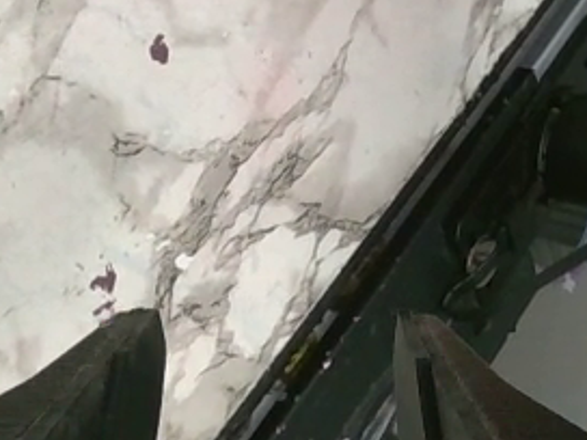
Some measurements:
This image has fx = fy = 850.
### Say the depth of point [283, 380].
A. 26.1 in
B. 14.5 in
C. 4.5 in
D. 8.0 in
B. 14.5 in

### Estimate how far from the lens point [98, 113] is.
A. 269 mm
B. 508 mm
A. 269 mm

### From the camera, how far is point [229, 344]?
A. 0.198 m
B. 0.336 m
B. 0.336 m

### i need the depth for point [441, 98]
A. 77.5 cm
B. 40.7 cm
B. 40.7 cm

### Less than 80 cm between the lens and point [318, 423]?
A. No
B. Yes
B. Yes

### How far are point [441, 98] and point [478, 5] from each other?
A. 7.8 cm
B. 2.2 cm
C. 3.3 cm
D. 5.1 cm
D. 5.1 cm

